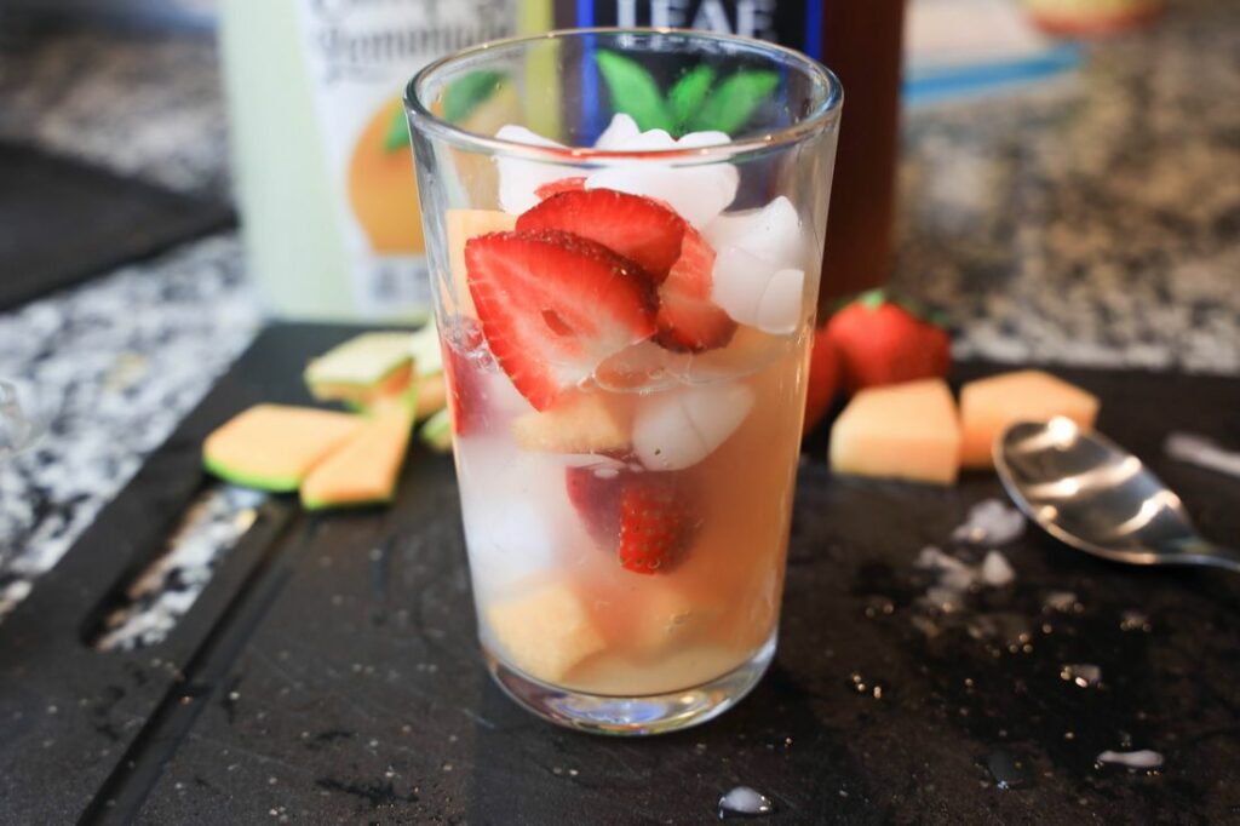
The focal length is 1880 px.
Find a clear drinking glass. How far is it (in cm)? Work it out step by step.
Position in the image: (624, 353)
Opposite edges: (619, 30), (629, 729)
Size in the image = √((629 − 619)² + (729 − 30)²) = 699 px
Real size ≈ 13.1 cm
Depth = focal length × real size ÷ size in the image = 1880 × 13.1 ÷ 699 = 35.2 cm
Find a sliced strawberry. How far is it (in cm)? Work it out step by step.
Position in the image: (555, 308)
Opposite edges: (465, 265), (649, 334)
Size in the image = √((649 − 465)² + (334 − 265)²) = 197 px
Real size ≈ 3.4 cm
Depth = focal length × real size ÷ size in the image = 1880 × 3.4 ÷ 197 = 32.4 cm
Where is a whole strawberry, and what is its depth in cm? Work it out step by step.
Position in the image: (887, 343)
Opposite edges: (826, 328), (949, 357)
Size in the image = √((949 − 826)² + (357 − 328)²) = 126 px
Real size ≈ 3.3 cm
Depth = focal length × real size ÷ size in the image = 1880 × 3.3 ÷ 126 = 49.2 cm
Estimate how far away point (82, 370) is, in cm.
52.4
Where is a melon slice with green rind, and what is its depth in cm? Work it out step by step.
Position in the image: (275, 445)
Opposite edges: (202, 462), (362, 420)
Size in the image = √((362 − 202)² + (462 − 420)²) = 165 px
Real size ≈ 4.0 cm
Depth = focal length × real size ÷ size in the image = 1880 × 4.0 ÷ 165 = 45.6 cm
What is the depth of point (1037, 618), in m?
0.406
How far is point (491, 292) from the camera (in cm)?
33.4
